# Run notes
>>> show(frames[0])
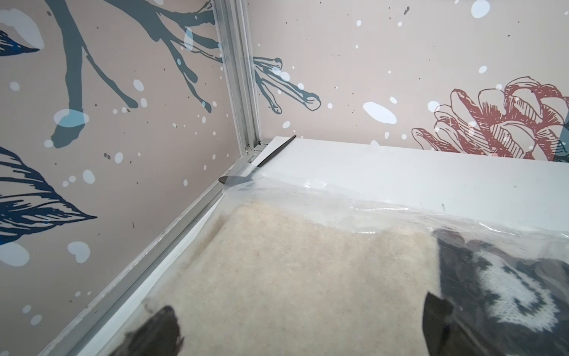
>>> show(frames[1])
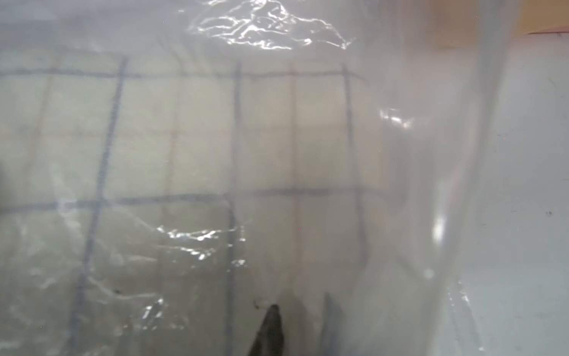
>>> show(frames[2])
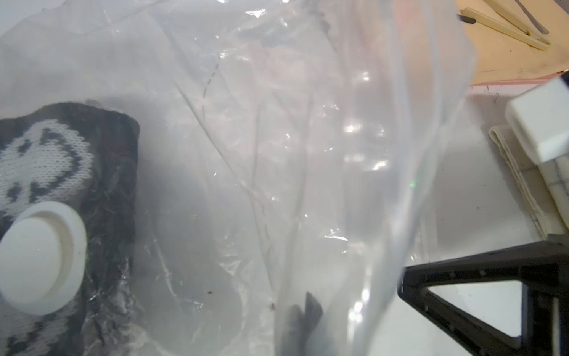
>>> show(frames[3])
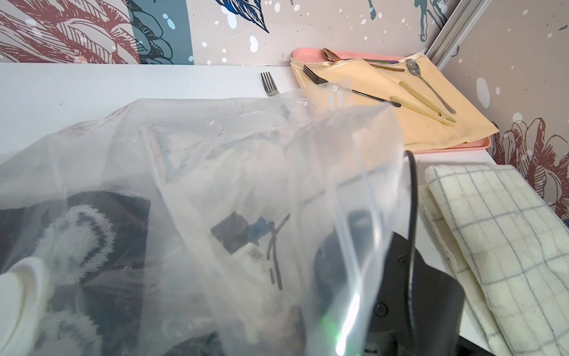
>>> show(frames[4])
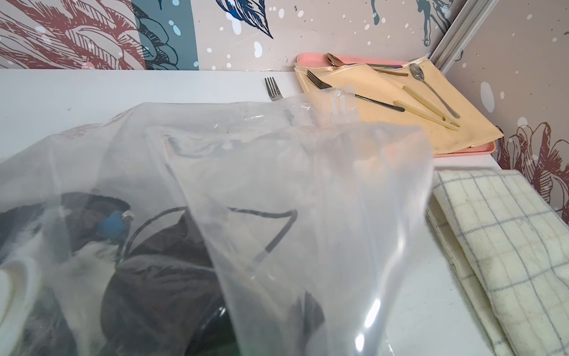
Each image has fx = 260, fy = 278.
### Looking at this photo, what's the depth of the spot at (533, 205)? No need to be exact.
Approximately 37 centimetres.

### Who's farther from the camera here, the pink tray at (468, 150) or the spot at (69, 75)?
The pink tray at (468, 150) is the more distant one.

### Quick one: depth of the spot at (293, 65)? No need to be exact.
Around 55 centimetres.

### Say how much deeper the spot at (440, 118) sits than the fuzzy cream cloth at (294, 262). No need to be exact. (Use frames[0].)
21 centimetres, approximately.

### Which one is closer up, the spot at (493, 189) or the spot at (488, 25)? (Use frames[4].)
Looks like the spot at (493, 189).

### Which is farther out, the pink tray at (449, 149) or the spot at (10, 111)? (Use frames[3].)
It would be the pink tray at (449, 149).

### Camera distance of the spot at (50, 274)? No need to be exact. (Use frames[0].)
Roughly 28 centimetres from the viewpoint.

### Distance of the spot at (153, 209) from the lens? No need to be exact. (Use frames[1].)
It's about 13 centimetres away.

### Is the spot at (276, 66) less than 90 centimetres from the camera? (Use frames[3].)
Yes

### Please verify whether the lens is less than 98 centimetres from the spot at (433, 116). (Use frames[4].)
Yes

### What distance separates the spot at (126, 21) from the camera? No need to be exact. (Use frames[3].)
Around 42 centimetres.

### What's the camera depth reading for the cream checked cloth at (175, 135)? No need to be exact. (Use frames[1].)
Approximately 14 centimetres.

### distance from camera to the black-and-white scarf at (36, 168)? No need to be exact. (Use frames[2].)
Somewhere near 17 centimetres.

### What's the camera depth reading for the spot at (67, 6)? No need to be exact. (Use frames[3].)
Its depth is about 39 centimetres.

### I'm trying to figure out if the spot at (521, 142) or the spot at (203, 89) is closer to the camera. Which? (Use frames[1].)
The spot at (203, 89), it seems.

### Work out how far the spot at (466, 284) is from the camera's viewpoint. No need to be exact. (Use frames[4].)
Close to 33 centimetres.

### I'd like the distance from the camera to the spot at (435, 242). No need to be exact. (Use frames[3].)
Estimated at 36 centimetres.

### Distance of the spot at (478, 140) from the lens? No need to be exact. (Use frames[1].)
The depth is 18 centimetres.

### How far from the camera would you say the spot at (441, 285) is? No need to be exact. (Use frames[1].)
It's about 15 centimetres away.

